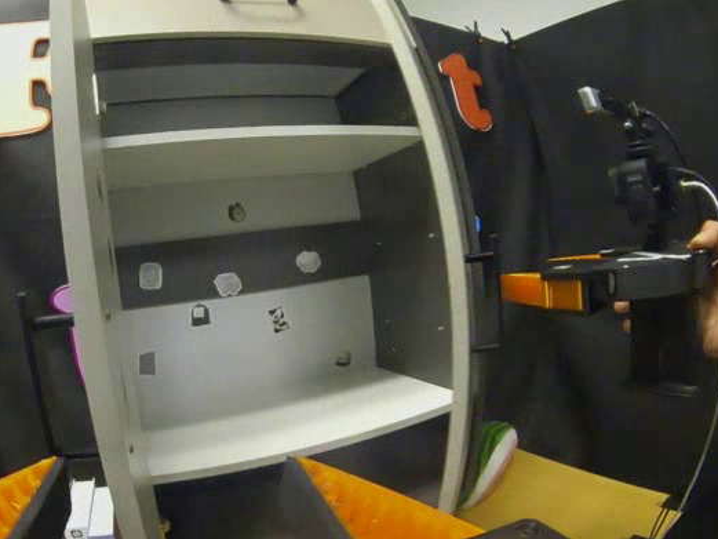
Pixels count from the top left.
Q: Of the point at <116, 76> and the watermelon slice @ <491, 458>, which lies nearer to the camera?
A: The point at <116, 76>.
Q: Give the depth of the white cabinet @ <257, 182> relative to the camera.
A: 772 mm.
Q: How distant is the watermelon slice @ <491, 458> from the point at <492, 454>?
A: 9 mm.
